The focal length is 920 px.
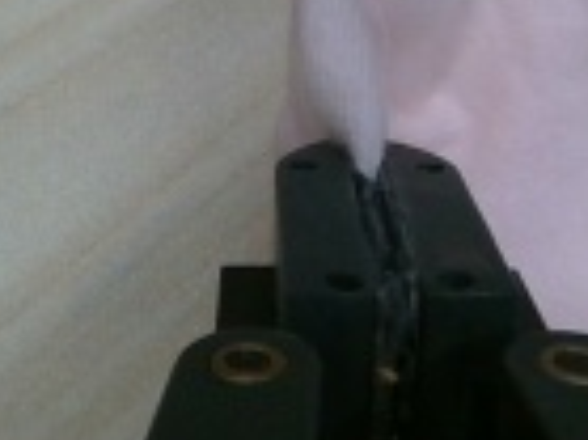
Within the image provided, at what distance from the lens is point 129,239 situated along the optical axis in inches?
5.03

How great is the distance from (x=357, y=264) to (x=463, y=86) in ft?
0.139

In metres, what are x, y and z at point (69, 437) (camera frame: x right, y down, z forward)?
(-0.029, 0.028, 0.120)

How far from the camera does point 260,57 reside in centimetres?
13.7

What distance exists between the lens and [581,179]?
0.116m

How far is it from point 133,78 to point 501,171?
5.5 centimetres

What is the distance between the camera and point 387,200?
0.095 meters

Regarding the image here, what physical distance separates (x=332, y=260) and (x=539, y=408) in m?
0.023

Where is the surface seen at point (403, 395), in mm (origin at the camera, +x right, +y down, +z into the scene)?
(10, 15, 82)

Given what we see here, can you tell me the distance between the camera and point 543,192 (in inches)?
4.54

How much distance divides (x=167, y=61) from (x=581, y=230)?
0.064m

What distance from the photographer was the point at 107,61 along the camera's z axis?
0.135m

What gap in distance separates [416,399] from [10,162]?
0.245 feet

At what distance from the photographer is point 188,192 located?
130mm

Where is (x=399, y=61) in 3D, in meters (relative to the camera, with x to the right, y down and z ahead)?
(0.013, -0.020, 0.112)

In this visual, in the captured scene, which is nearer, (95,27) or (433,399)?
(433,399)

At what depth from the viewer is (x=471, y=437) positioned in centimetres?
8.0

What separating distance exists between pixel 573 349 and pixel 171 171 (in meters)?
0.071

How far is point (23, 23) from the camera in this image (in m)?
0.136
